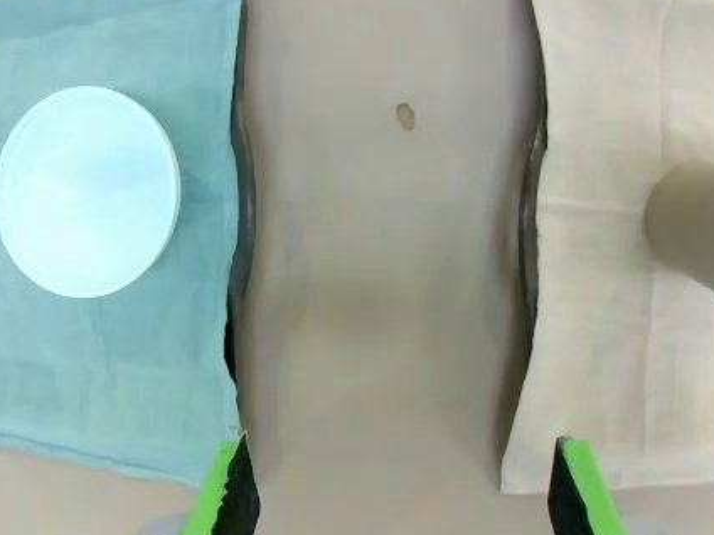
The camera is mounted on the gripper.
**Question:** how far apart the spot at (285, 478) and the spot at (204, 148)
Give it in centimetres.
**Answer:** 21.7

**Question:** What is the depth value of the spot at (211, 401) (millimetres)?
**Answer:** 359

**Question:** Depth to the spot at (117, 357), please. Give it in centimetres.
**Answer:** 37.1

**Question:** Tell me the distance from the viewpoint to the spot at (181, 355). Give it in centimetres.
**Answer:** 36.8

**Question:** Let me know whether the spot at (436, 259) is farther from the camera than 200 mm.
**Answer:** yes

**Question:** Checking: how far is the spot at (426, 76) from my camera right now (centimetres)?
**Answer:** 34.7

